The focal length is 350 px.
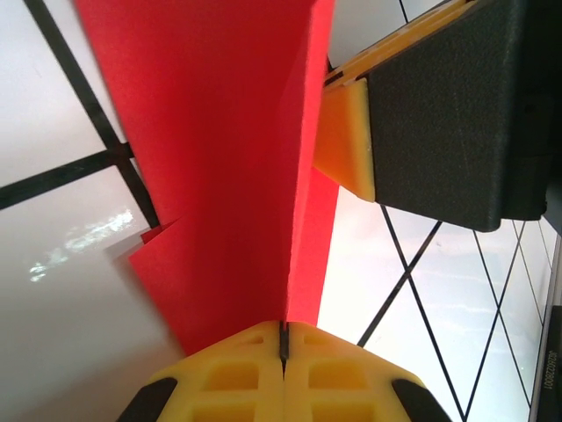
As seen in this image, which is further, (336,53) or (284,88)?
(336,53)

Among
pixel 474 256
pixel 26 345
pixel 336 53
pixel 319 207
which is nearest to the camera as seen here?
pixel 26 345

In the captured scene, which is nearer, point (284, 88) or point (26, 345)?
point (26, 345)

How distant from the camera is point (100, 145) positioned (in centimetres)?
8.0

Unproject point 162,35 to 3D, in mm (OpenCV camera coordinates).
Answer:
(-29, -44, 85)

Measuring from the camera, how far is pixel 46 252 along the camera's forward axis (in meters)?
0.070

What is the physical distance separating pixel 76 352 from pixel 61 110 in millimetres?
52

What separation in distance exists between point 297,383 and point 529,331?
1.127ft

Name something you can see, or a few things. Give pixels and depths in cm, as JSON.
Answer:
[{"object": "paper", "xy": [220, 176], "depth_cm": 9.5}]

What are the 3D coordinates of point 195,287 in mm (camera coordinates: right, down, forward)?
(-21, 19, 89)

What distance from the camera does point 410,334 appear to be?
16.6 cm

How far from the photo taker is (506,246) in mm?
295

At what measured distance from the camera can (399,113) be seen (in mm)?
88

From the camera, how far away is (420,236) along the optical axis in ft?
0.607

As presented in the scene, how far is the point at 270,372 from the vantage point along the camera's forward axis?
6.7 centimetres

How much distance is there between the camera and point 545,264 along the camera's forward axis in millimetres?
399

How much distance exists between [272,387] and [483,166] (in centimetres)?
7.3

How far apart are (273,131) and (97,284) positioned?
0.059 meters
